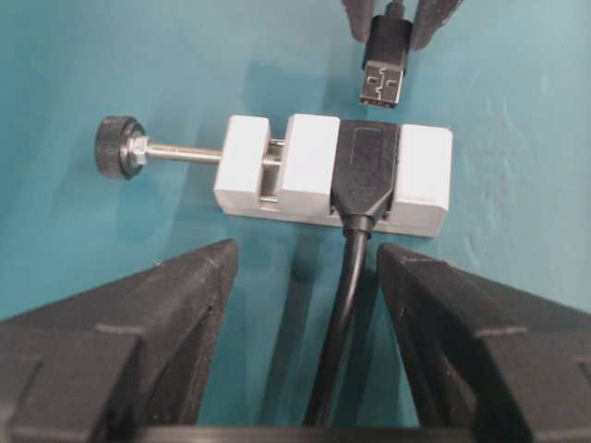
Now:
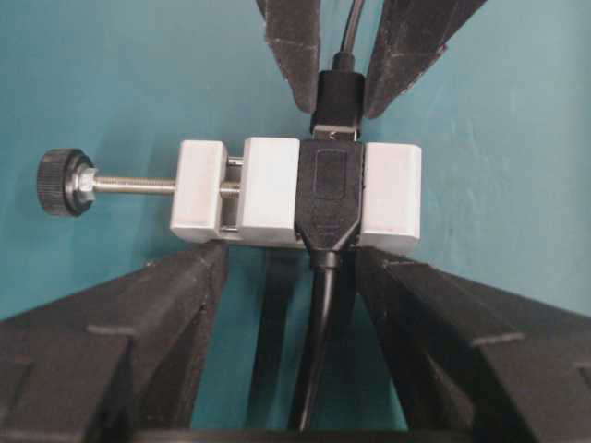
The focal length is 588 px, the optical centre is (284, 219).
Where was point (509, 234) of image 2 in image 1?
[541, 191]
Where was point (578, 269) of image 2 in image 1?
out of view
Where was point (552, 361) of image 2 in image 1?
on the gripper
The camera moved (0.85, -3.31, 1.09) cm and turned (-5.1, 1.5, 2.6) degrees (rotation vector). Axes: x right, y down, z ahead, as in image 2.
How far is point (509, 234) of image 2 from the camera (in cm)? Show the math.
In image 1: (541, 191)
Lens distortion: small
Corrected for the turn = (541, 191) rotated by (5.1, -1.5, -2.6) degrees = (522, 127)
Parallax in y = 127 - 234 = -107 px
Pixels from centre = 127 - 219 = -92 px
Depth = (focal length * move down - pixels from centre * move ahead) / parallax = (588 * (-3.31) - (-92) * 1.09) / (-107) = (-1946.28 - (-100.28)) / (-107) = -1846 / (-107) = 17.3 cm
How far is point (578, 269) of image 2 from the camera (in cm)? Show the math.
In image 1: out of view, so can't triangulate
Depth by eye ~ 16.8 cm
